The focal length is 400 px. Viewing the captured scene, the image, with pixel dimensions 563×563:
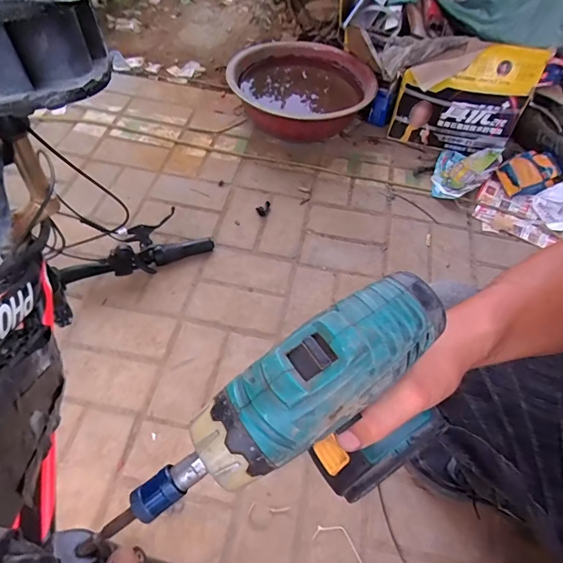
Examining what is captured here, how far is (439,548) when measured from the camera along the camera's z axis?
607mm

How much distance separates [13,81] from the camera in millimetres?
106

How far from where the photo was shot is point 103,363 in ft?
2.44

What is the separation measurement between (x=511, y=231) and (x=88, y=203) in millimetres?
1023

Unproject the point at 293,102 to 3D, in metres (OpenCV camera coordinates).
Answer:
(0.048, -0.720, 1.620)

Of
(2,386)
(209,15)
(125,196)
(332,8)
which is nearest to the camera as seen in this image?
(2,386)

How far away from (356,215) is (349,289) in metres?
0.22

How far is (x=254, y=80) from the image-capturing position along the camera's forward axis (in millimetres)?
1663

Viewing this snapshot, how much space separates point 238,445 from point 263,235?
2.541ft

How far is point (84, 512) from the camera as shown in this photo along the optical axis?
0.60 m

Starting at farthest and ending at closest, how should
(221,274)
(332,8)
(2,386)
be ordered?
(332,8) > (221,274) > (2,386)

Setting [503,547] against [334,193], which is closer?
[503,547]

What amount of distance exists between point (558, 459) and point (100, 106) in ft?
4.17

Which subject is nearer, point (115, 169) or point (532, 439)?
point (532, 439)

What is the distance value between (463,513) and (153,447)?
20.21 inches

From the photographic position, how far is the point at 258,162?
1.07m

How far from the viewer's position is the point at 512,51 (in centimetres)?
95.1

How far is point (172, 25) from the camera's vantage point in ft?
4.80

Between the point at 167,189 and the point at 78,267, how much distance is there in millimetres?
318

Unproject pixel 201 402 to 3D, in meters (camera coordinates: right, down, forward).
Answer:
(-0.144, 0.218, 0.718)

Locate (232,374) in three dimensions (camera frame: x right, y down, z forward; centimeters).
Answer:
(-9.2, 17.5, 75.0)

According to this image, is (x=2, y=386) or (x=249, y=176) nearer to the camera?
(x=2, y=386)

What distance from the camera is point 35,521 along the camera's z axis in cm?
39.6
